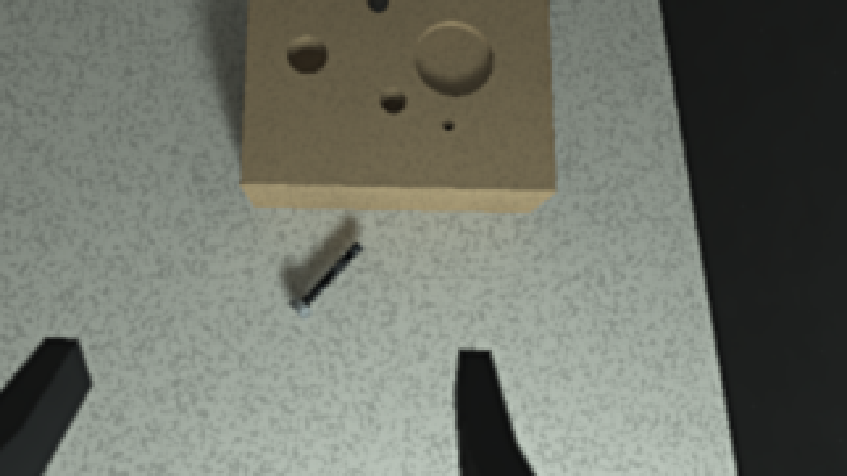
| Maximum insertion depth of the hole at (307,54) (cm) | 1.5 |
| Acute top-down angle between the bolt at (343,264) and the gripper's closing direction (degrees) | 50 |
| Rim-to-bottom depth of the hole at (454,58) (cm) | 0.5 |
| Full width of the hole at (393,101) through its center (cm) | 1.5 |
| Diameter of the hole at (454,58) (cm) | 4.6 |
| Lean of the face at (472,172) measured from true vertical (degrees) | 90 |
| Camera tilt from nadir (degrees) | 12 |
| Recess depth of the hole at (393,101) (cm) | 1.4 |
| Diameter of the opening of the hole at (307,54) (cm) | 2.3 |
